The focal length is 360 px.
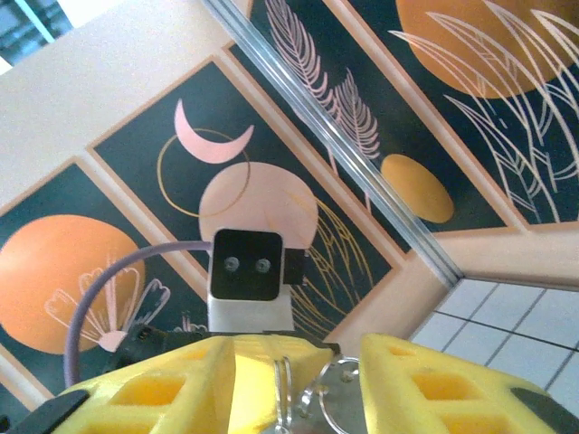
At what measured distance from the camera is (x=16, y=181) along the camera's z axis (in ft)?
2.170

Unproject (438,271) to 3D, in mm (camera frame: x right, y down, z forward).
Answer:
(347, 119, 829)

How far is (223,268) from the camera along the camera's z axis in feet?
0.672

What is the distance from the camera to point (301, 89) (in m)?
0.774

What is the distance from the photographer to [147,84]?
73.0 centimetres

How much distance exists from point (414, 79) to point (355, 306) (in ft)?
1.580

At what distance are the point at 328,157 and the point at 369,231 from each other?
0.190m

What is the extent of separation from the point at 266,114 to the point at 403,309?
538 millimetres

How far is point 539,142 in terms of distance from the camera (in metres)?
0.442

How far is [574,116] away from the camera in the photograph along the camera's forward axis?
15.30 inches

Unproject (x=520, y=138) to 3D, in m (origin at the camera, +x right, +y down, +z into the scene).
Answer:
(0.300, -0.106, 0.459)

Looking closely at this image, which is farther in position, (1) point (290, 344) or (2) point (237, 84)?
(2) point (237, 84)

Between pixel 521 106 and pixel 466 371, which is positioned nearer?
pixel 466 371

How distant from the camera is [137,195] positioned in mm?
712

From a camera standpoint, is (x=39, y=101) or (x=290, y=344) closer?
(x=290, y=344)

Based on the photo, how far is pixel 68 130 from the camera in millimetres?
689

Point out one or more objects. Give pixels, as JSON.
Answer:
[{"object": "keyring", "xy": [339, 398]}]

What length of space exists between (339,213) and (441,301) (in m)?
0.291
